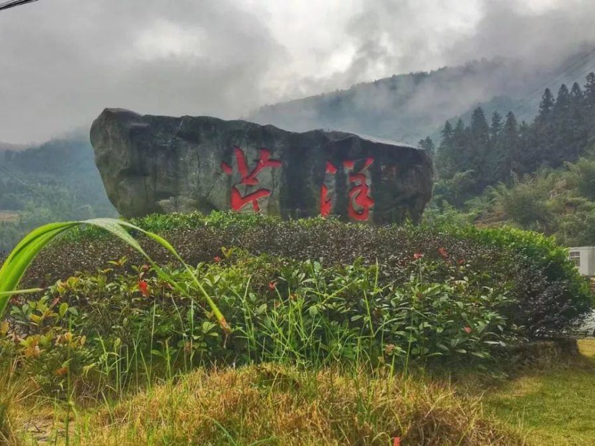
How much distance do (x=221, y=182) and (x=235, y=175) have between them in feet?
0.98

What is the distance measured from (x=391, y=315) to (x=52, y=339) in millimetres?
1913

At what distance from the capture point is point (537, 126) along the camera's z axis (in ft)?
112

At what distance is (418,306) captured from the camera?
10.4 feet

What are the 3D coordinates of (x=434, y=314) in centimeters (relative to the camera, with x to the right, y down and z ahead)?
(82, 56, 315)

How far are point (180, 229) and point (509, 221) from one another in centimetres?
2229

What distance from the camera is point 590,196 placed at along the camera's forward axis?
85.9 feet

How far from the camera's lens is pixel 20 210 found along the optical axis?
69.1 meters

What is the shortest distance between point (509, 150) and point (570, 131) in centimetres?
370

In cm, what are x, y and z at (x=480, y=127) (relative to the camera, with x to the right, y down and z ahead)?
(1319, -685, 3758)

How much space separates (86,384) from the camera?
8.40 ft

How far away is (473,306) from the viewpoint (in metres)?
3.41

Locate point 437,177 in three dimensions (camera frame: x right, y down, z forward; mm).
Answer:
(9592, -3132, 35808)

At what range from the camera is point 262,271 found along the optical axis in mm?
3629

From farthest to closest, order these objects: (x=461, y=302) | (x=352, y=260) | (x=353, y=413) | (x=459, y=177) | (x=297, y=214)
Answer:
1. (x=459, y=177)
2. (x=297, y=214)
3. (x=352, y=260)
4. (x=461, y=302)
5. (x=353, y=413)

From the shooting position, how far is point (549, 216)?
24.1 metres

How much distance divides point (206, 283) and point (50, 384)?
101cm

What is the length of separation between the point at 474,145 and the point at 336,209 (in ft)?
91.9

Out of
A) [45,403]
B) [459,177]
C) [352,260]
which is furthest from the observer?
[459,177]

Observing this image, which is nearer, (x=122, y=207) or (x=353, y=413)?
(x=353, y=413)

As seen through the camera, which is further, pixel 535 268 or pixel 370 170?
pixel 370 170

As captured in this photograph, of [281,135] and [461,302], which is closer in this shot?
[461,302]

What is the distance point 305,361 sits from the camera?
1.97m
